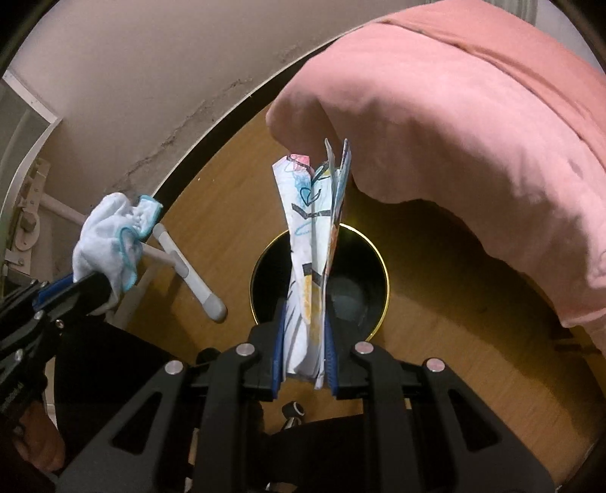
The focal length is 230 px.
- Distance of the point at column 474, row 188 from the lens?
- Approximately 10.0 inches.
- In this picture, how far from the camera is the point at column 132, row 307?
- The depth is 31.0 inches.
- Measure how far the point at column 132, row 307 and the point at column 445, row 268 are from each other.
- I get 46.4 inches.
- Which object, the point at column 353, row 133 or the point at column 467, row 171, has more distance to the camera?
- That's the point at column 353, row 133.
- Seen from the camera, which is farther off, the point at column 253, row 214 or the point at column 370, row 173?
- That's the point at column 253, row 214.
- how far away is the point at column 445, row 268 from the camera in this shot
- Maybe 22.0 inches.
